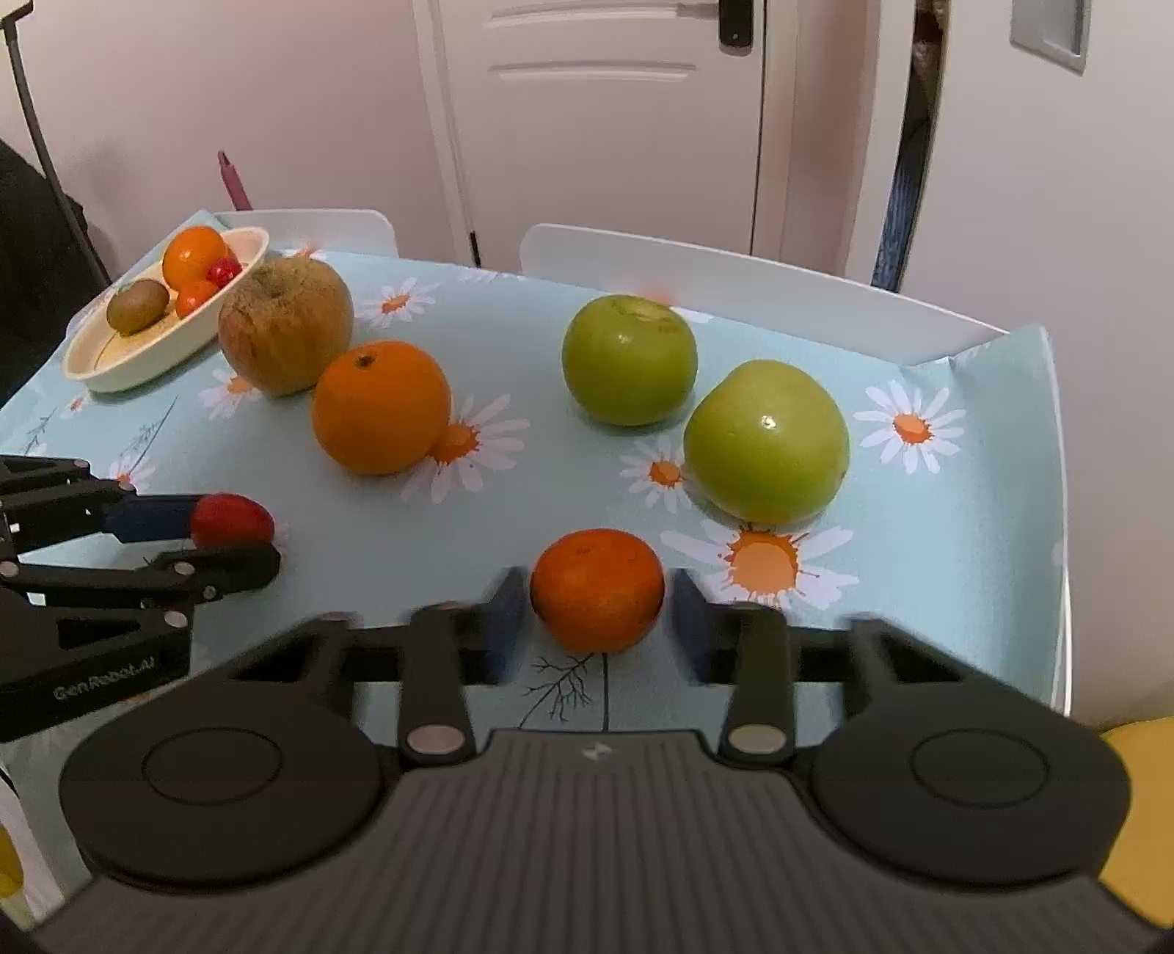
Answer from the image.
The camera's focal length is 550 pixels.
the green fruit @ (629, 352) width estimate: 5.1 cm
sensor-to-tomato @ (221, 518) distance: 16.4 cm
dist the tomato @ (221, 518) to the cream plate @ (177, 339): 18.7 cm
